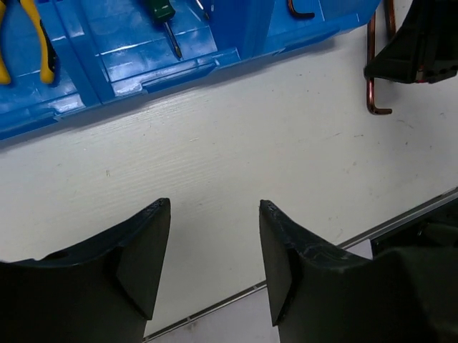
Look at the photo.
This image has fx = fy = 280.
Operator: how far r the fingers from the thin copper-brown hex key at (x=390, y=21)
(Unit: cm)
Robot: about 40.7 cm
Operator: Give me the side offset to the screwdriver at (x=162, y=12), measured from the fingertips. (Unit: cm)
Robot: left 5.7 cm
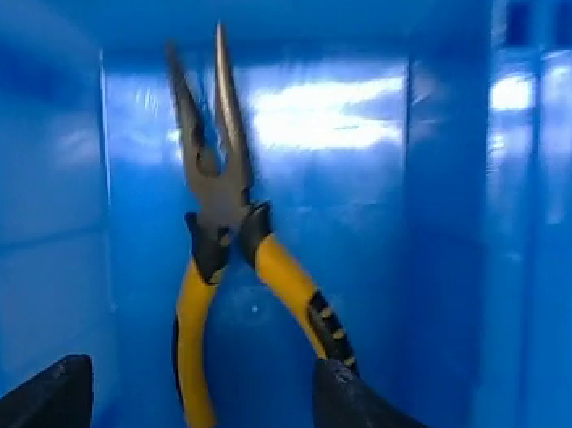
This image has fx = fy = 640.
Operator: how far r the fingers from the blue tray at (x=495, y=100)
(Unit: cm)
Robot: about 9.6 cm
